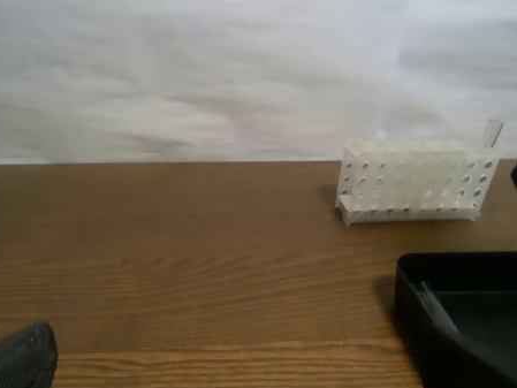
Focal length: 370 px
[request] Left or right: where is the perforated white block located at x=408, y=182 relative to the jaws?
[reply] right
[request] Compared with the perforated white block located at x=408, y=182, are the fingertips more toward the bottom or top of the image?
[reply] bottom
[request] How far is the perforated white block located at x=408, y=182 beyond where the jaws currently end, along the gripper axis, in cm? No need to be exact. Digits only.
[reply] 35
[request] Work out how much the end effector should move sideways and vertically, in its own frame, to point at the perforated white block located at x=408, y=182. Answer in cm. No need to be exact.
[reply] right by 20 / down by 10
